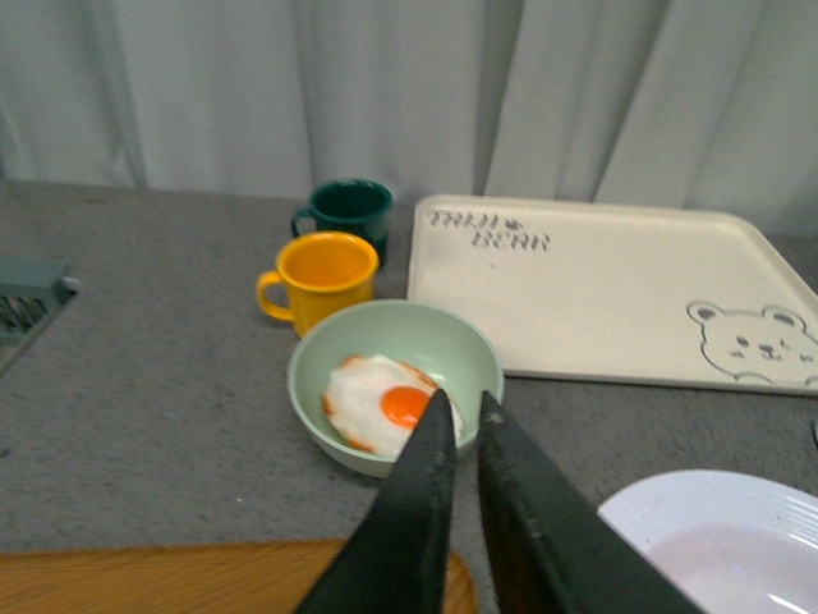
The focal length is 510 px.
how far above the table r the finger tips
21.3 cm
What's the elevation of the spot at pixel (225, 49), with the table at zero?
16.9 cm
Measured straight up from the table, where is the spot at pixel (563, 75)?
16.5 cm
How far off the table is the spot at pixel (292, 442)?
0.0 cm
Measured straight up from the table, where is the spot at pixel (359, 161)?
5.5 cm
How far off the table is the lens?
29.1 cm
